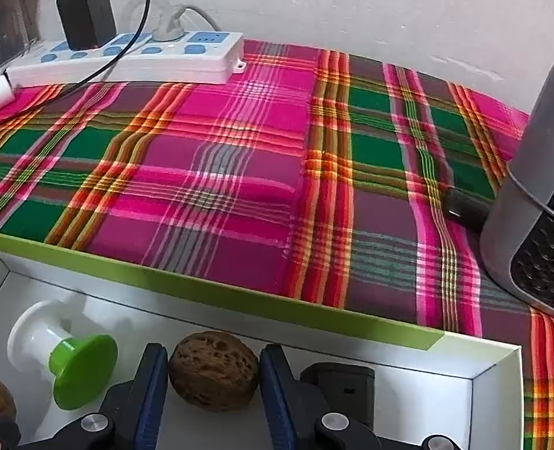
[request] Please report how much more distance separates the camera from the spot at column 304, row 132 than from the spot at column 4, row 219. Answer in inches.
[reply] Roughly 2.8 inches.
[request] Please report how much more distance separates the camera from the spot at column 431, row 288 than from the spot at column 327, row 324. Answer in inches.
[reply] Roughly 1.8 inches.
[request] Please report how much more distance separates the camera from the spot at column 328, row 176 than from the spot at column 357, row 370. Answer in inches.
[reply] Roughly 3.8 inches.
